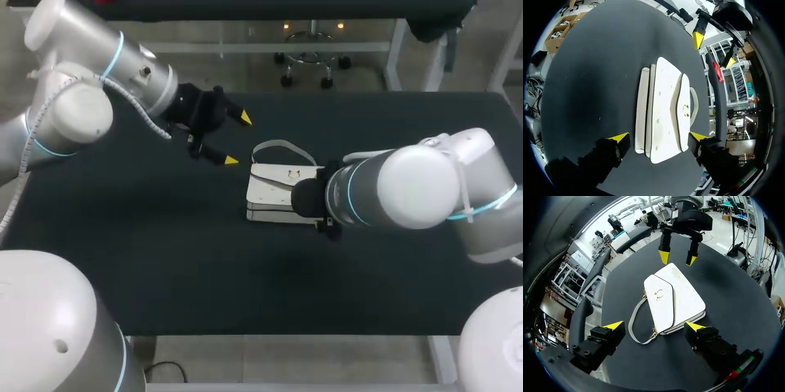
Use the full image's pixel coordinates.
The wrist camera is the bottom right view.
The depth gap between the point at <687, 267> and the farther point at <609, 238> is 344.7 cm.
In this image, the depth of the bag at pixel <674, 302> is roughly 21.1 cm.
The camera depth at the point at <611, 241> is 391.7 cm.
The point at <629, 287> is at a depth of 43.6 cm.
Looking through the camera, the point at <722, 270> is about 23.6 cm away.
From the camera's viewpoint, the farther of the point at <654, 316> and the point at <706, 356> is the point at <654, 316>.
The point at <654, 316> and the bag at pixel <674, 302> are 6.6 cm apart.
